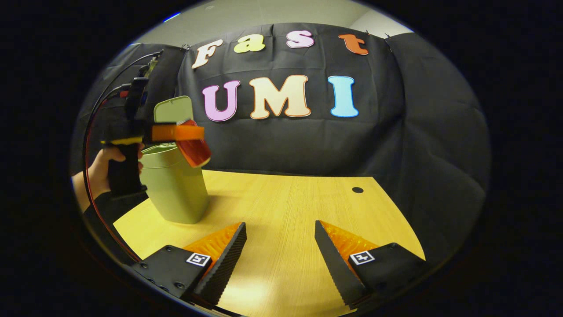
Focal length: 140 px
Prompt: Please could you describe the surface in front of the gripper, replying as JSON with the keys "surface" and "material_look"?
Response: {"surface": "table", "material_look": "light wood"}

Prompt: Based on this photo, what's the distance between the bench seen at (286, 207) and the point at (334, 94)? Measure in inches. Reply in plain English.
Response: The segment joining the bench seen at (286, 207) and the point at (334, 94) has a length of 26.4 in.

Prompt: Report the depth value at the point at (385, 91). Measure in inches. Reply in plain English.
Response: Relative to the camera, the point at (385, 91) sits at a depth of 20.7 in.

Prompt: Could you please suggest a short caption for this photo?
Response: Gripper workspace with colorful letter sign

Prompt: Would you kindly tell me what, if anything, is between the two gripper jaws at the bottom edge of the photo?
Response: Nothing; the jaws are empty

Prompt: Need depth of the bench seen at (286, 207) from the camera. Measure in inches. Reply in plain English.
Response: Measured from the camera, the bench seen at (286, 207) is 18.2 in away.

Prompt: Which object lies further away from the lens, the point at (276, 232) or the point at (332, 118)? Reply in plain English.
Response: Depth comparison of the point at (276, 232) and the point at (332, 118): the farther is the point at (332, 118).

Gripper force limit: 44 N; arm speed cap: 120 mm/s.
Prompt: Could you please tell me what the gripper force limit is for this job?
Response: The gripper force limit is 44 N.

